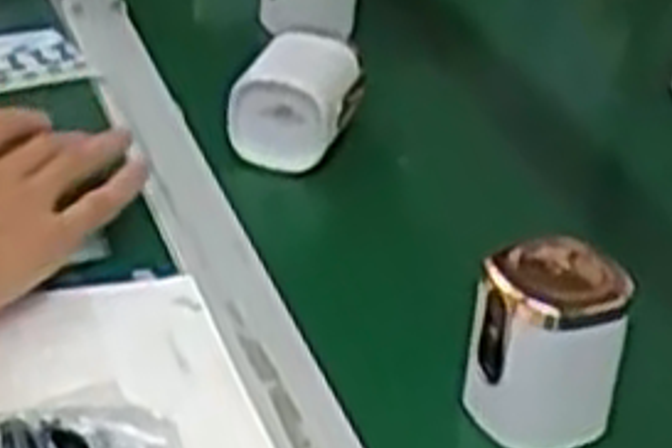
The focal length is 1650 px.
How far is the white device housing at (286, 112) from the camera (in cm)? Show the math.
Edges: (295, 31), (295, 176)
Physical span ≈ 7.8 cm
Span in pixels = 176 − 31 = 145 px
Depth = focal length × physical span / span in pixels = 1650 × 7.8 / 145 = 88.8 cm
